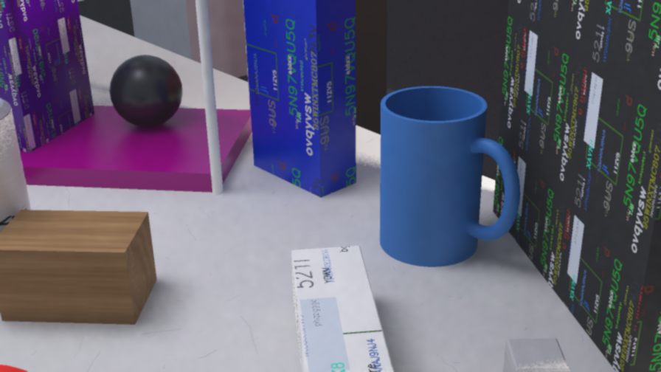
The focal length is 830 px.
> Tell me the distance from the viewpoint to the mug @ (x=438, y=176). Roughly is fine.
I'd say 22in.
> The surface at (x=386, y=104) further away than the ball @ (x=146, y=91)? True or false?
false
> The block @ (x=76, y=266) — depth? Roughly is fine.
Roughly 20in from the viewpoint.
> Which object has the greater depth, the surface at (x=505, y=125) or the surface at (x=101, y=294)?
I'd go with the surface at (x=505, y=125).
